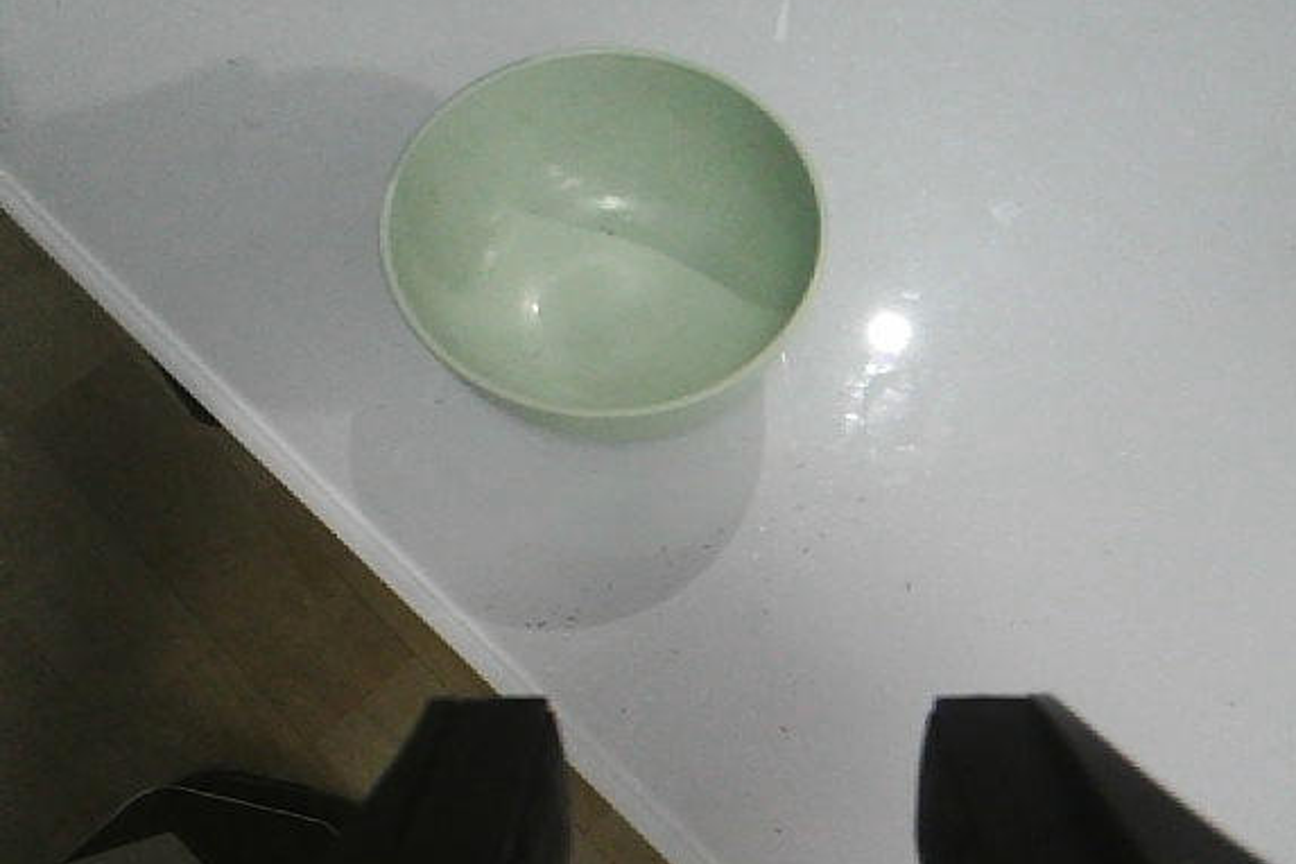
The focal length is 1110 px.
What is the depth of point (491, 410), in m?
0.374
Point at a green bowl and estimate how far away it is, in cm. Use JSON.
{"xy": [600, 213], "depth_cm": 39.9}
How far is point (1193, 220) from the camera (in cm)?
42.0
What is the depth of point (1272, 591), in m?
0.362
